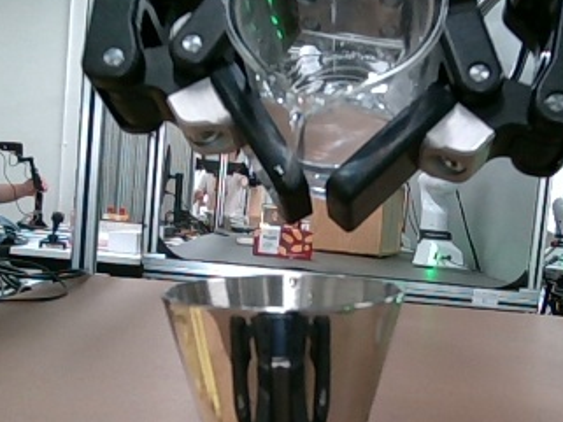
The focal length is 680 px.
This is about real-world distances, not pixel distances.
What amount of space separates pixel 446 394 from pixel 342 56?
51.5 centimetres

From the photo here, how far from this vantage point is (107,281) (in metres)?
1.360

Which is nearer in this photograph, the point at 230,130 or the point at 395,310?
the point at 395,310

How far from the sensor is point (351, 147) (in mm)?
217

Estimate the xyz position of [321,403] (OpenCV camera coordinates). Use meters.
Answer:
(0.007, 0.033, 0.113)

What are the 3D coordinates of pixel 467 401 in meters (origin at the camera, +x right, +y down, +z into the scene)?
(0.181, 0.185, 0.633)

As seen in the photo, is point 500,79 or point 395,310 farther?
point 500,79

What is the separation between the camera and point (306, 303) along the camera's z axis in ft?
0.466

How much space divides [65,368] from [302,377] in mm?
589

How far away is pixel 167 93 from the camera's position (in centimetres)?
22.9

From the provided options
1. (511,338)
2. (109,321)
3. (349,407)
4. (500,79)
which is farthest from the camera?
(511,338)

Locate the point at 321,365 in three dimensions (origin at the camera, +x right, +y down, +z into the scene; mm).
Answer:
(7, 26, 111)

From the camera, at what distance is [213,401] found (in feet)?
0.384

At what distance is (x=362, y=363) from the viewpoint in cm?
11.6

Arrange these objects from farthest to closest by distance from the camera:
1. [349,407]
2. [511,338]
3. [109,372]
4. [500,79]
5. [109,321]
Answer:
[511,338], [109,321], [109,372], [500,79], [349,407]

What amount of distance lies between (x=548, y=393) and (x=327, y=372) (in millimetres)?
666

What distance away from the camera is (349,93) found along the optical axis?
21.8 centimetres

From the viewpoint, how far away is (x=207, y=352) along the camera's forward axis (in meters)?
0.115

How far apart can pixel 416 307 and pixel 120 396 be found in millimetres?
897

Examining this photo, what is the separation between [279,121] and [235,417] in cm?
12.1

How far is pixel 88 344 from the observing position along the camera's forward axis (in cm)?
76.3

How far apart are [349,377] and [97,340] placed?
709 millimetres

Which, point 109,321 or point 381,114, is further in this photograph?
point 109,321
